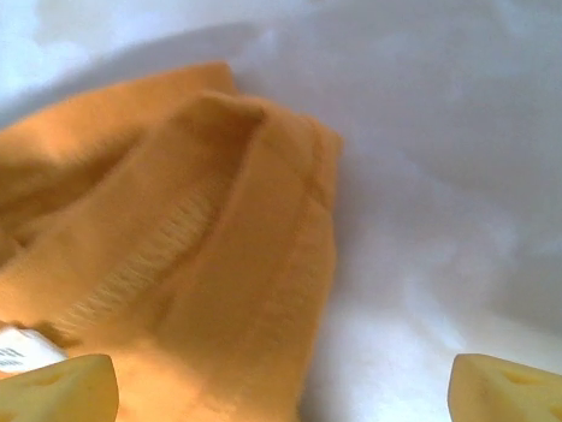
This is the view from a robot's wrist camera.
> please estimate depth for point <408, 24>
11.0cm
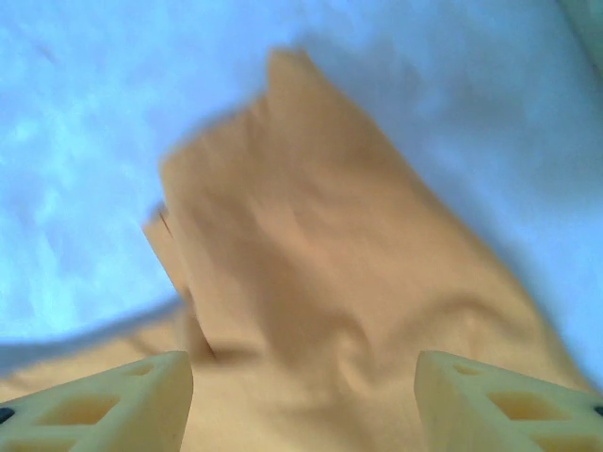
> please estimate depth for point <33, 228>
23.9cm
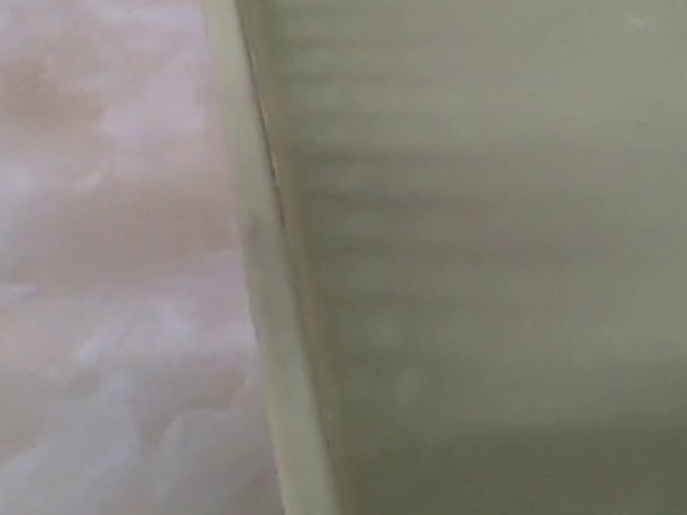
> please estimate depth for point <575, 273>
22.3cm
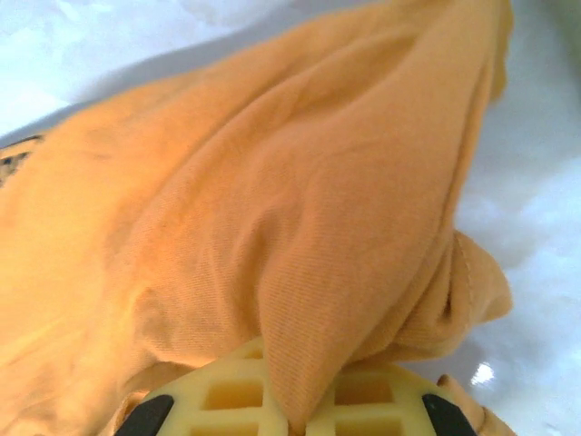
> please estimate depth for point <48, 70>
16.2cm
